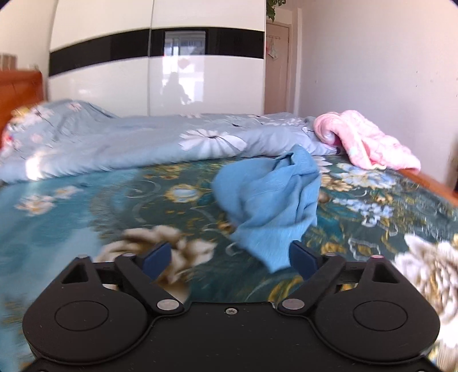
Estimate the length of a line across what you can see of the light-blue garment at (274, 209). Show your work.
Physical size: about 12.5 cm
Opposite edges: (233, 223), (318, 195)
Size in the image = sqrt((318 - 233)^2 + (223 - 195)^2) = 89 px
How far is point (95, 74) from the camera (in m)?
1.37
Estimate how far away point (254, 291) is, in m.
0.20
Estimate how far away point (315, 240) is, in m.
0.28
